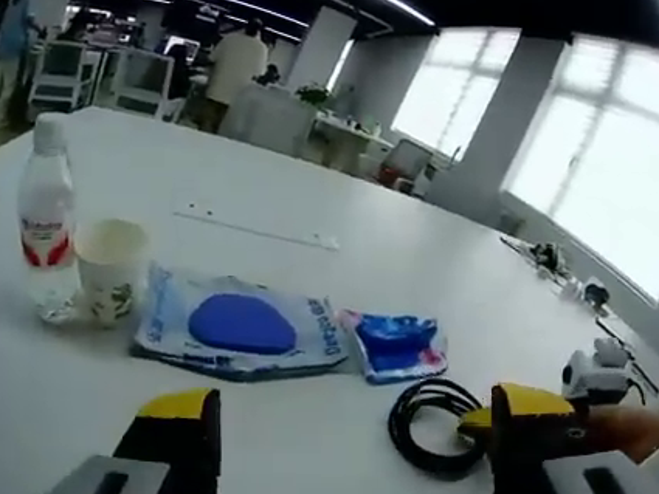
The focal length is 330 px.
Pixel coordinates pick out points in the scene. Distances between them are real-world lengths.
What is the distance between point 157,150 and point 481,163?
294.4cm

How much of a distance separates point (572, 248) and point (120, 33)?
17.788 feet

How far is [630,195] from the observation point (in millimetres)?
1531

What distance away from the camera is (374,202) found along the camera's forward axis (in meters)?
0.980

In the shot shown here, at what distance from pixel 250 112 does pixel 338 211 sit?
3.569 ft

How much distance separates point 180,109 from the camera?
7.942 ft

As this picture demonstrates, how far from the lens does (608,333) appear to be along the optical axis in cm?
82.3

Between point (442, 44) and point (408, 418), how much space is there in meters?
4.894

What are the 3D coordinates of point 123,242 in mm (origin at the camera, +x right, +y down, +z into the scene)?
(-178, -4, 242)

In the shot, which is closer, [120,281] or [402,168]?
[120,281]

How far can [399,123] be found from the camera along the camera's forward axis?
444.4cm

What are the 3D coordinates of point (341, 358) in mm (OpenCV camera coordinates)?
(11, 113, 319)

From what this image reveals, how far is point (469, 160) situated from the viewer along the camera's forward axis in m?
3.014

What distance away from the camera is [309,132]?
1643mm

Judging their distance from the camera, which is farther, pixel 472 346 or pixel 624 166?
pixel 624 166

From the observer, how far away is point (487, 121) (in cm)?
284.7

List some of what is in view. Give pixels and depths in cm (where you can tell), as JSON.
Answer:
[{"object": "thin white strip", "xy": [256, 226], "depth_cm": 53.7}, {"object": "clear water bottle", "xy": [48, 212]}, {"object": "paper cup", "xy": [112, 265], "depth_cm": 21.2}, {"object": "smaller blue packet", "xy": [393, 339], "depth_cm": 36.6}, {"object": "coiled black cable", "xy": [436, 425]}]

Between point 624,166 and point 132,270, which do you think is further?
point 624,166
